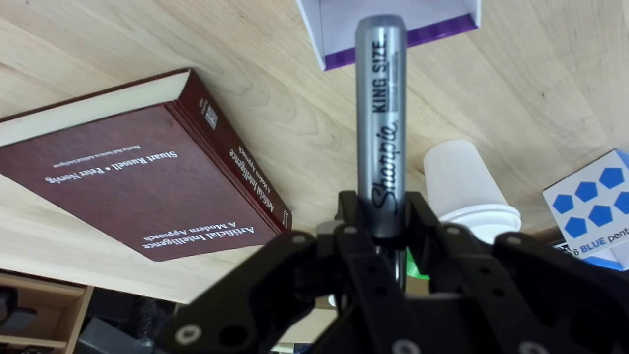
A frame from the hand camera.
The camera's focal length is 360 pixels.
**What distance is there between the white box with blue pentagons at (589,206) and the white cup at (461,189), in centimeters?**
19.0

